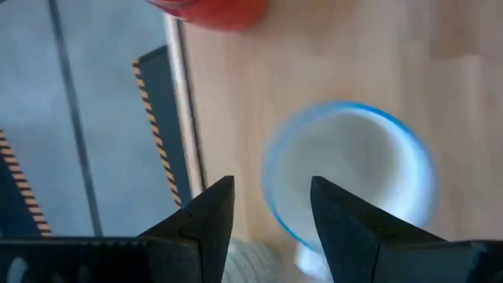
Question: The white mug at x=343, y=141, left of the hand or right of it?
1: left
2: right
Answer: 2

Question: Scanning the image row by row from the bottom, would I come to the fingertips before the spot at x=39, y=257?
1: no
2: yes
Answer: 1

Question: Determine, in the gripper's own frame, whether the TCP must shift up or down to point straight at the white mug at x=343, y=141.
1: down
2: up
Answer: 1

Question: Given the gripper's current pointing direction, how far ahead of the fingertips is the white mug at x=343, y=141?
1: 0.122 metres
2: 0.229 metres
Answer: 1

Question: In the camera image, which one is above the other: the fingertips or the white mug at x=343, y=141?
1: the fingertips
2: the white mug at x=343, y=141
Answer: 2

